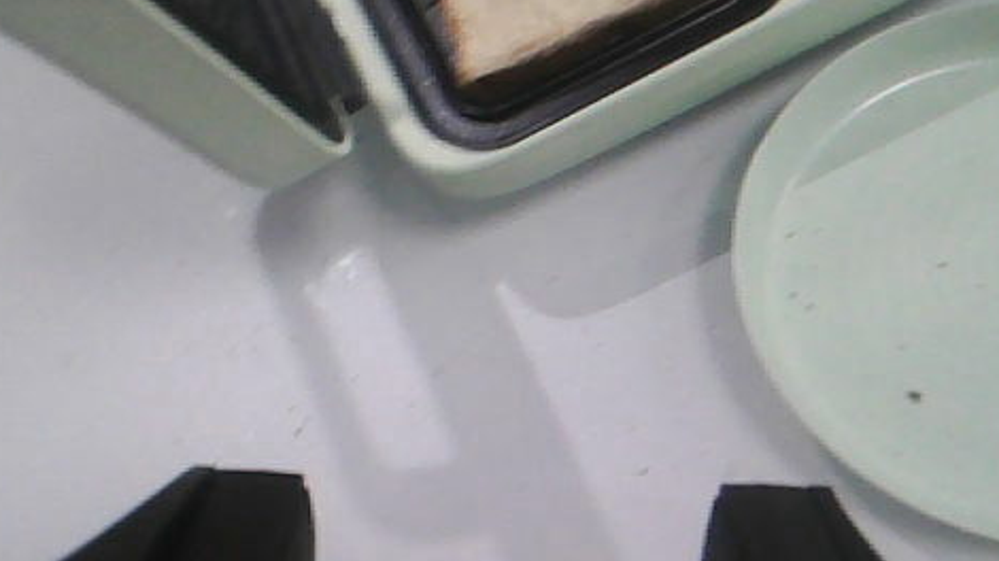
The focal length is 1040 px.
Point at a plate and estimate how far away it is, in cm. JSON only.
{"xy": [963, 224], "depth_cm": 34.6}
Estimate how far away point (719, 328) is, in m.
0.356
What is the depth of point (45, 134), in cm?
45.8
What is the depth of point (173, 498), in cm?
10.5
